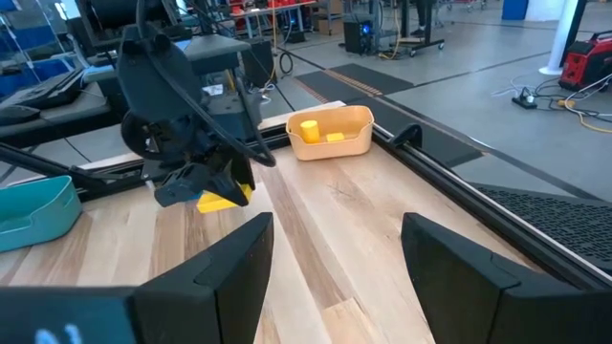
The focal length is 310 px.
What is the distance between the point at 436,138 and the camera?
2329mm

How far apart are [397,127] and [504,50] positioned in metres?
2.73

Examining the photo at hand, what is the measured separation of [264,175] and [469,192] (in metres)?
0.32

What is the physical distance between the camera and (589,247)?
653 millimetres

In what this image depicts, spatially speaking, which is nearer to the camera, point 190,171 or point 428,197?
point 190,171

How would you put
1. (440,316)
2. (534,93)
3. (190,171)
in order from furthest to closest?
(534,93) → (190,171) → (440,316)

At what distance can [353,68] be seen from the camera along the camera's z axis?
430.5 centimetres

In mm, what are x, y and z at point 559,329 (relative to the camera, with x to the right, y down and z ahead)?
(38, 24, 47)

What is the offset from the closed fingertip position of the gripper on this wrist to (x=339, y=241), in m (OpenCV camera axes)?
(0.026, 0.066, 0.275)

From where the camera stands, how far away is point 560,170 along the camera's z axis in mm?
1805

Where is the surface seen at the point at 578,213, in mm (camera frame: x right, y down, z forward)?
(647, 97, 740)

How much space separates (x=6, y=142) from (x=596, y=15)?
18.258 feet

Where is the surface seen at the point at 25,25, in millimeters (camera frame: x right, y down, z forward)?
(-3916, -2037, 4205)

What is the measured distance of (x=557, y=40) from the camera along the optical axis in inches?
120.73

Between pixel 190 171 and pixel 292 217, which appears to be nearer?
pixel 190 171

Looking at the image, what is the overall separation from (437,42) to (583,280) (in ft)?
16.83

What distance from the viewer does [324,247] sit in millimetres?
378

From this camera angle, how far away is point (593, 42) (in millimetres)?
2591

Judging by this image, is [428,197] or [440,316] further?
[428,197]

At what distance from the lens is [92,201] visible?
54.2cm

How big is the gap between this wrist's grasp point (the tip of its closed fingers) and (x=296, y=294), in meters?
0.24

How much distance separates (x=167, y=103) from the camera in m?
0.27

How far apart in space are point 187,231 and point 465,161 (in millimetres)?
1982

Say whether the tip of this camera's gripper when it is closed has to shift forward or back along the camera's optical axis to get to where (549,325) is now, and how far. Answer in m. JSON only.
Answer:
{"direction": "back", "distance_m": 0.061}

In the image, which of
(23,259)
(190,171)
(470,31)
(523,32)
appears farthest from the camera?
(470,31)

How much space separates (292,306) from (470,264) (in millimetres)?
277

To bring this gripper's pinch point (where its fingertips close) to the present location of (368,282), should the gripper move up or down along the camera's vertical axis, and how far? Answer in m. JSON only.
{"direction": "down", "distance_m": 0.097}
